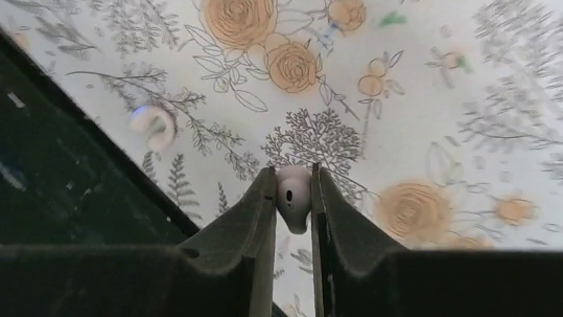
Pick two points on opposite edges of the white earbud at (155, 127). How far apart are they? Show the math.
True size ≈ 2.6 cm
Opposite edges: (139, 109), (170, 142)
Size in the image = √((170 - 139)² + (142 - 109)²) = 45 px
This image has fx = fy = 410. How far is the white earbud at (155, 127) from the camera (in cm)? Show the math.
Depth = focal length · true size / size in the image = 410 · 2.6 / 45 = 23.7 cm
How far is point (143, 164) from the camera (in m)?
0.253
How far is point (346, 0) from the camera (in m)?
0.206
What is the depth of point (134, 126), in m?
0.241
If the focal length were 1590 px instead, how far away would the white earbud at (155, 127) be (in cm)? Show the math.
Depth = focal length · true size / size in the image = 1590 · 2.6 / 45 = 91.9 cm
